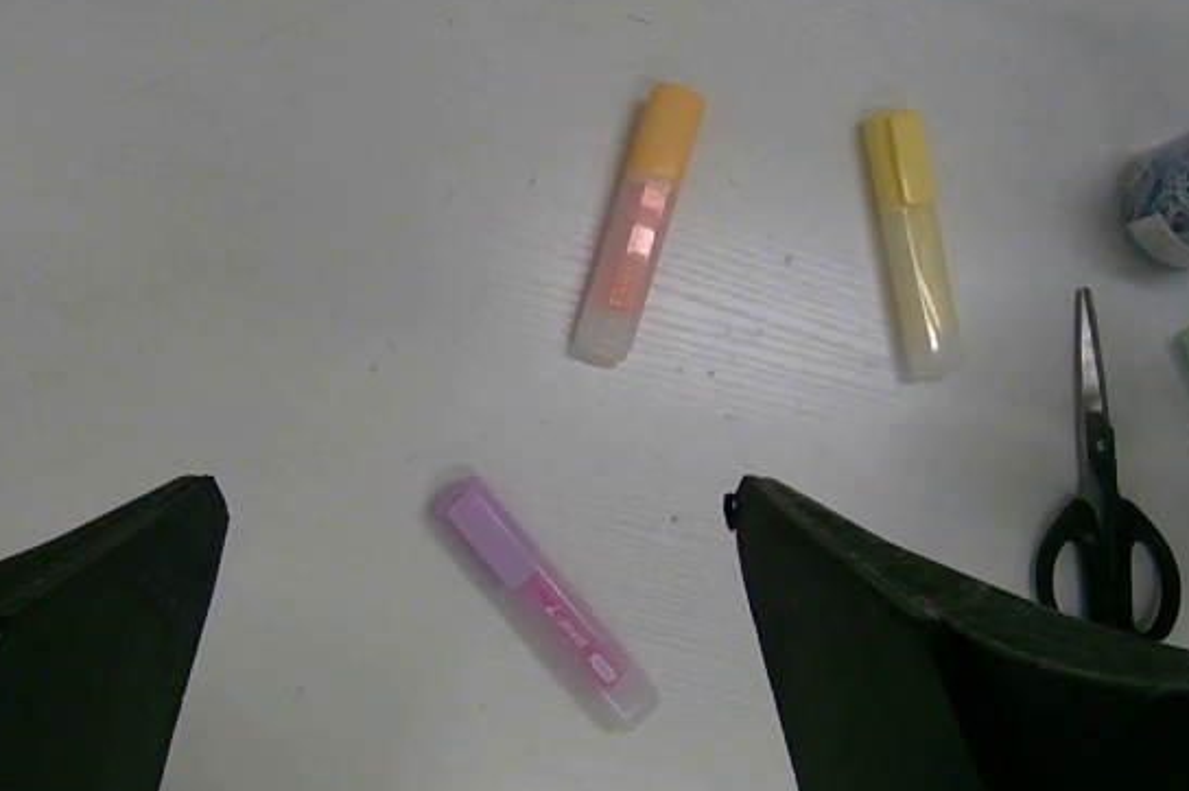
Suppose a coordinate system puts the orange highlighter at [639, 226] at a lower x than the yellow highlighter at [910, 241]. Toward which image side, right or left, does x increase? Answer: right
Which half, bottom or top, does the yellow highlighter at [910, 241] occupy after the frame is given a three-quarter turn anticlockwise? Answer: bottom
